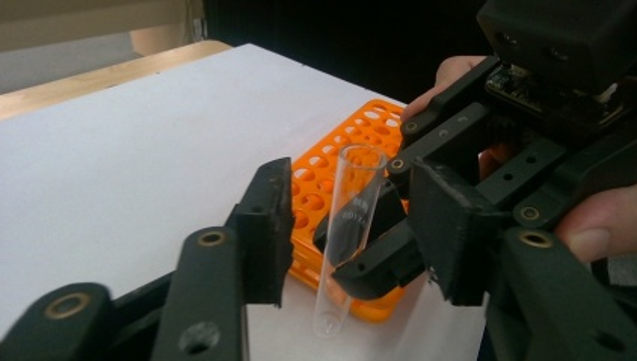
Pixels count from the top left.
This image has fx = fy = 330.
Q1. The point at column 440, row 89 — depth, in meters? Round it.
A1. About 0.17 meters from the camera.

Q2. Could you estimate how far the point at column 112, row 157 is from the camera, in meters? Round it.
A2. 0.33 meters.

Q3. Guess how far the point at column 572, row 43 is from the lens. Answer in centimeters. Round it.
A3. About 11 centimeters.

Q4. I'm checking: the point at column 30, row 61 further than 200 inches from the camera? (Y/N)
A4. N.

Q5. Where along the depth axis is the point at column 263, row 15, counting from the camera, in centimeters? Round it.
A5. Depth: 137 centimeters.

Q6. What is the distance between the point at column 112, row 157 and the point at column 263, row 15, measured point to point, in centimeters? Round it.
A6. Just about 124 centimeters.

